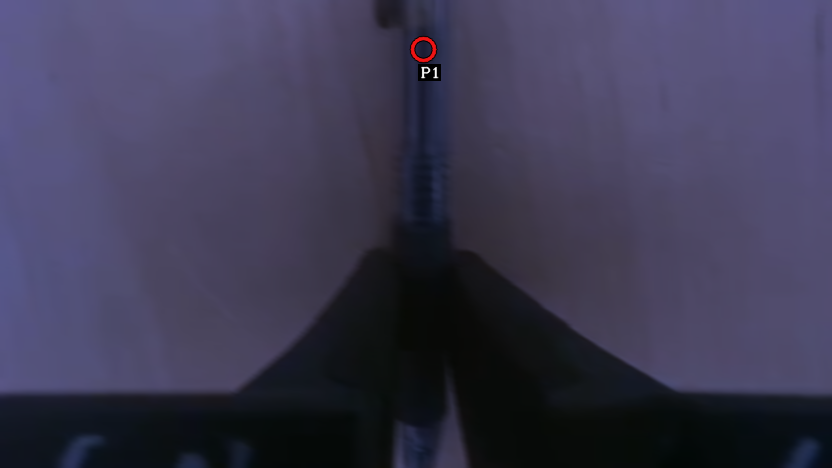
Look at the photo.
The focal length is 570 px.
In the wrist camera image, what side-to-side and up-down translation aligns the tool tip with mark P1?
3 mm left, 46 mm up

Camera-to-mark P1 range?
81 mm

